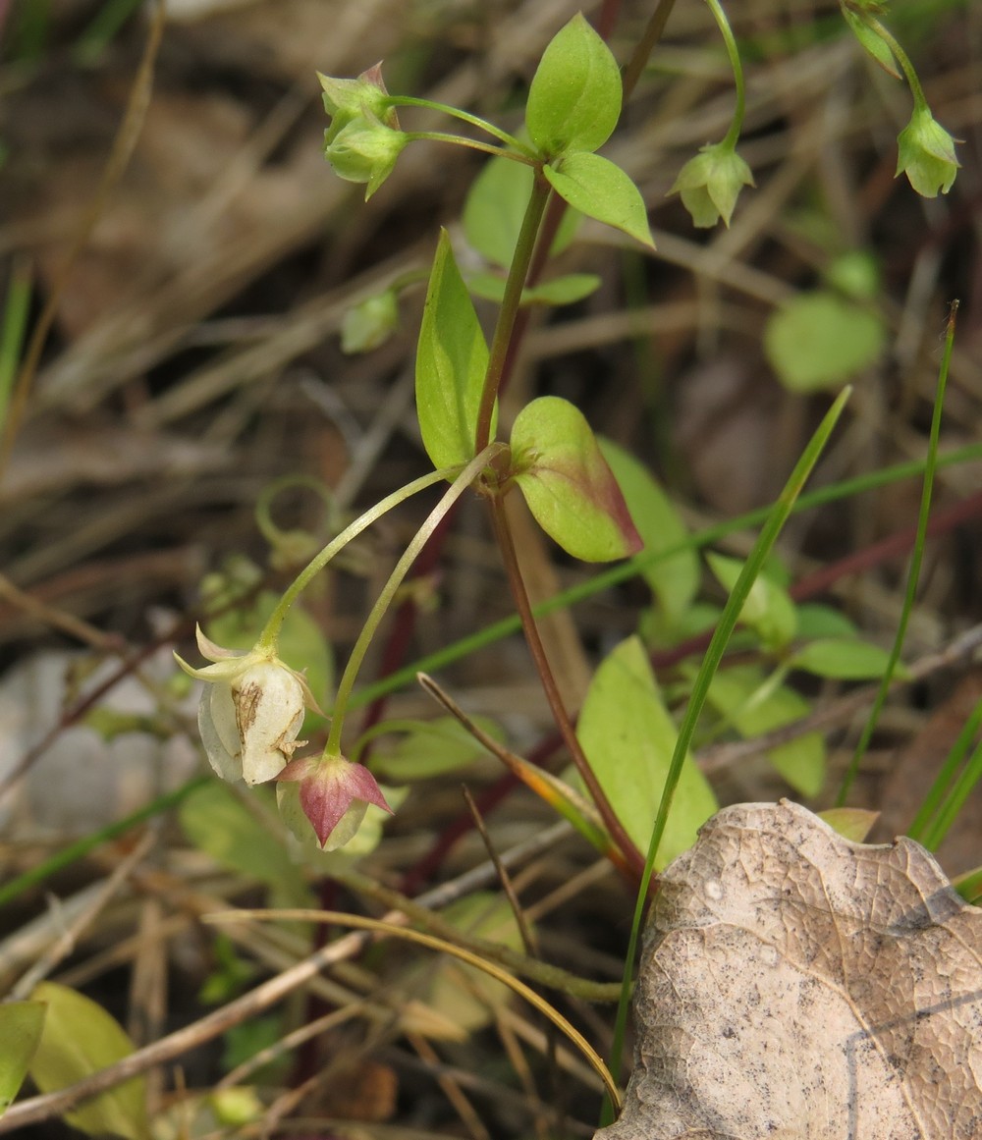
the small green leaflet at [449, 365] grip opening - 4 millimetres
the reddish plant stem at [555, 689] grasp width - 1 millimetre
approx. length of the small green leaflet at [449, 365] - 14 millimetres
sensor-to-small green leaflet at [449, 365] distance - 113 millimetres
